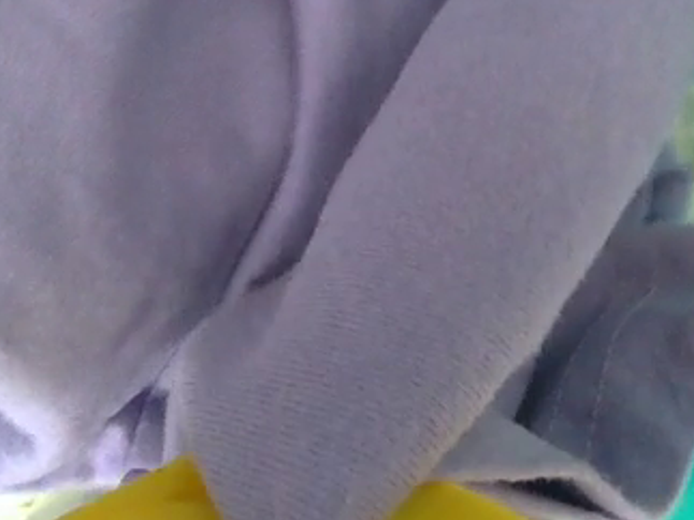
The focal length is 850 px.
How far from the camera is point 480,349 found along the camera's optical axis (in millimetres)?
80

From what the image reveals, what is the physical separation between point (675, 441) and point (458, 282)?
0.050 m

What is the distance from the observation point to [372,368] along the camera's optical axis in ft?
0.255

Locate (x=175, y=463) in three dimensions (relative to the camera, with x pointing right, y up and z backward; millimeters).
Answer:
(-17, -20, -85)

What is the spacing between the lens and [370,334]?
0.257ft

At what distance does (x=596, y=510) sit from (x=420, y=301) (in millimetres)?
43

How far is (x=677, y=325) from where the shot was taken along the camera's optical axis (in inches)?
4.65

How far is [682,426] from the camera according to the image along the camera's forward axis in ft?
0.373

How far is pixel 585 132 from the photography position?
3.36 inches

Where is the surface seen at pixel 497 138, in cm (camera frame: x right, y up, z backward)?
(1.5, 1.2, -8.4)

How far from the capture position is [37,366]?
10.1 centimetres

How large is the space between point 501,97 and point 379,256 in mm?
20

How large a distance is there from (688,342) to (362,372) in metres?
0.059

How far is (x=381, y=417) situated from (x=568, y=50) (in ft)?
0.135

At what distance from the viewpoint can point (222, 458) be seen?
77 mm

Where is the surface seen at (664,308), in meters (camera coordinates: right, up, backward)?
(0.043, -0.006, -0.119)

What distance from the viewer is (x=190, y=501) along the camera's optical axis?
7.8cm

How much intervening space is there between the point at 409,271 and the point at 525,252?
0.012 metres
